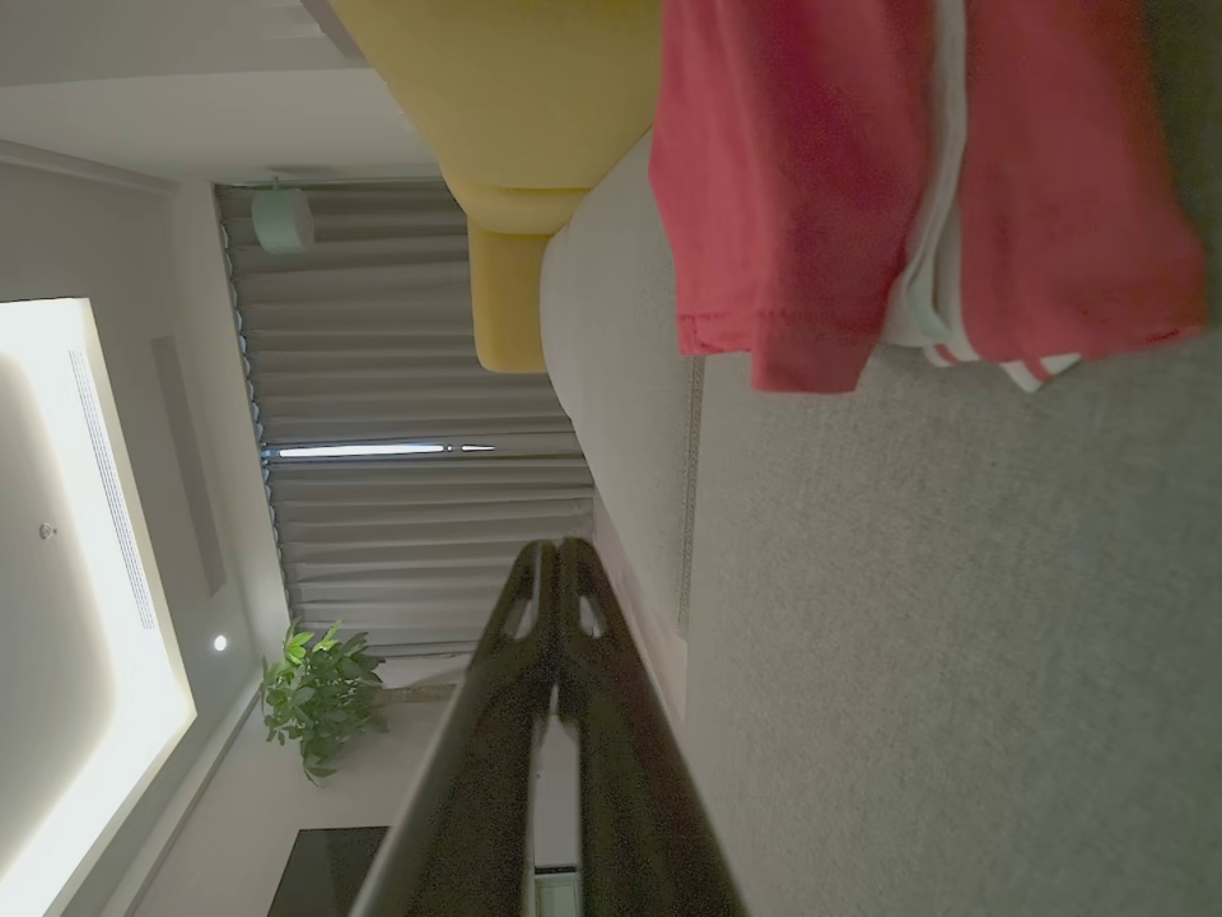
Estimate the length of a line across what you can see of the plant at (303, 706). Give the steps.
True span ≈ 69.5 cm
Edges: (267, 736), (368, 654)
Span in the image = √((368 − 267)² + (736 − 654)²) = 130 px
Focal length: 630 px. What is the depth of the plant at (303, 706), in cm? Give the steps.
Distance = focal length × true span / span in the image = 630 × 69.5 / 130 = 336.8 cm
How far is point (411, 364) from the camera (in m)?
3.600
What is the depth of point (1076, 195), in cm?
10.5
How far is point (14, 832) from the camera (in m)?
2.371
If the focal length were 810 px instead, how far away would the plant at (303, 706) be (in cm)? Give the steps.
Distance = focal length × true span / span in the image = 810 × 69.5 / 130 = 433.0 cm
